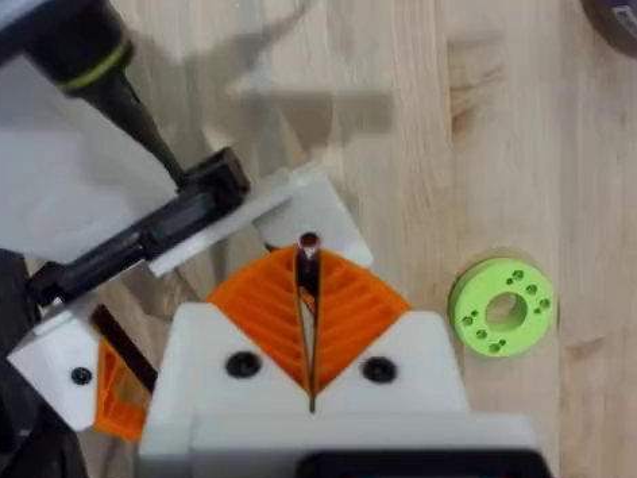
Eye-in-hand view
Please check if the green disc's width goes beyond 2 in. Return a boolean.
True
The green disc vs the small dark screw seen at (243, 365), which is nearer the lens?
The small dark screw.
